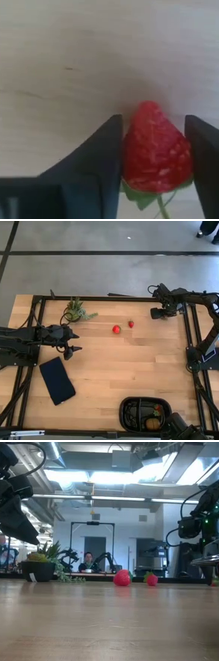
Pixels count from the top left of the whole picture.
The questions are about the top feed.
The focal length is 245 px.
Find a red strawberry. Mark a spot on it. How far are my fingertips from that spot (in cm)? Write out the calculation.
Where the fingertips would meet: pixel (155, 133), depth ≈ 10.9 cm
Red strawberry: pixel (154, 149), depth ≈ 8.9 cm
Ahead = object depth - fingertip depth = 8.9 - 10.9 = -2.0 cm
Right of the fingertips ≈ -0.2 cm
Down from the fingertips ≈ 0.2 cm
Distance = sqrt(ahead^2 + right^2 + down^2) = sqrt((-2.0)^2 + (-0.2)^2 + 0.2^2) = 2.0 cm
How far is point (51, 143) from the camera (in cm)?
11.1
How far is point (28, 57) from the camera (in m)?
0.100
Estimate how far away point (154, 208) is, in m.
0.123
